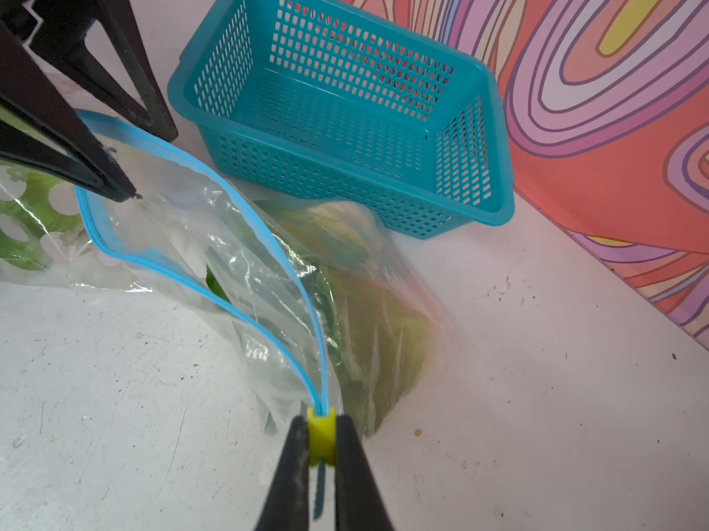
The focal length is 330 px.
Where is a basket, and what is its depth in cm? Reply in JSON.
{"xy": [332, 106], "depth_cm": 50.3}
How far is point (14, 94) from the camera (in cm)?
12.0
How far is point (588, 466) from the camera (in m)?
0.350
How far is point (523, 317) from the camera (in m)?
0.417
